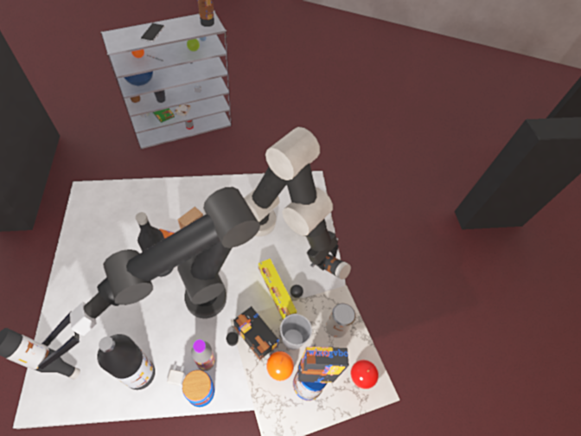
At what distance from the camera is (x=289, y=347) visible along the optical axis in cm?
112.3

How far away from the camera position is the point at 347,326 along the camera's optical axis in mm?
1091

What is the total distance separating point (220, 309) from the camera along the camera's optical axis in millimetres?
1174

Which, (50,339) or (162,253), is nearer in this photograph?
(162,253)

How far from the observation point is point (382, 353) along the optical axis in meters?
1.85

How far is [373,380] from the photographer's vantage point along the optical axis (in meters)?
1.06

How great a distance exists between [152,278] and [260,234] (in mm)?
462

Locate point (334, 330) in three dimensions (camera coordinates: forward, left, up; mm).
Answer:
(1132, -125, -324)

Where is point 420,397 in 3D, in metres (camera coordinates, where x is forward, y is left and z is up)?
(1.758, -0.571, -0.792)

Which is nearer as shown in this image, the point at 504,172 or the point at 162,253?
the point at 162,253

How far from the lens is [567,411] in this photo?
1.79 meters

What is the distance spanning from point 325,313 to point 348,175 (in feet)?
4.47

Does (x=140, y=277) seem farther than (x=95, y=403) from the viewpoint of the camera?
No

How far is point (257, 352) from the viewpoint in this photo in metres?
1.08

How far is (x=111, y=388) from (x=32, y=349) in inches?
9.49

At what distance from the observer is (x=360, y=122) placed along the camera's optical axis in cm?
270.4

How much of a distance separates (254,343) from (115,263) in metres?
0.43
